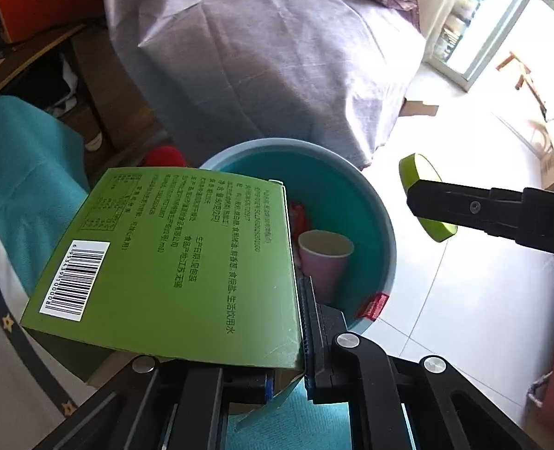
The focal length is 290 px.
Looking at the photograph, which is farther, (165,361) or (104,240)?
(104,240)

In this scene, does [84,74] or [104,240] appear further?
[84,74]

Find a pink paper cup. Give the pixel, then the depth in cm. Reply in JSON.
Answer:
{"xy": [324, 258], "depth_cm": 32.6}

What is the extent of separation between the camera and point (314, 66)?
0.325 m

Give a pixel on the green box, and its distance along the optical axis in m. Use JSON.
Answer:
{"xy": [165, 267], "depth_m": 0.088}

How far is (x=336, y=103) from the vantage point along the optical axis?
0.323m

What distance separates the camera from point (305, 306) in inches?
3.67

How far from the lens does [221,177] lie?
13.1 centimetres

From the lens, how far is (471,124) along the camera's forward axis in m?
1.139

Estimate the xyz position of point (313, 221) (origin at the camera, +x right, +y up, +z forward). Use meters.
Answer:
(0.054, 0.006, 0.413)

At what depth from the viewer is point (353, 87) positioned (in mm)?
330

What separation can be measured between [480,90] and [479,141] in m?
0.608

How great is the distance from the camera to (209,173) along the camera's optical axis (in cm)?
13.1

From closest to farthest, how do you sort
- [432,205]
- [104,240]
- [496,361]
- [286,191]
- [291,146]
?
[104,240] < [432,205] < [291,146] < [286,191] < [496,361]

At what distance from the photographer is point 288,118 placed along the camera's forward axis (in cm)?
33.8

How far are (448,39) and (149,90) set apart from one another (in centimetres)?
165.5

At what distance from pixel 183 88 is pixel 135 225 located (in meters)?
0.336

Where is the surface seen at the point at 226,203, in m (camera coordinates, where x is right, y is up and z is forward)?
(-0.021, 0.009, 0.117)

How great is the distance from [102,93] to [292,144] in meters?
0.407
